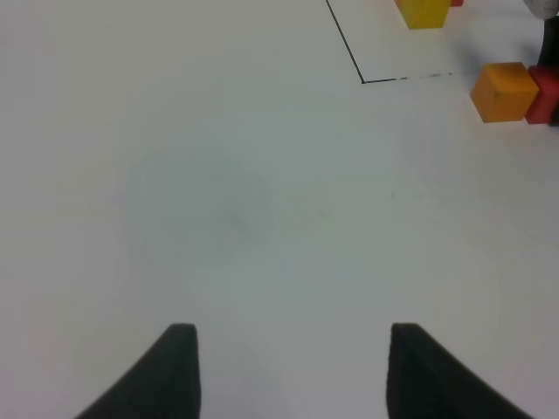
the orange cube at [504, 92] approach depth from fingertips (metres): 0.395
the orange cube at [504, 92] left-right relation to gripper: right
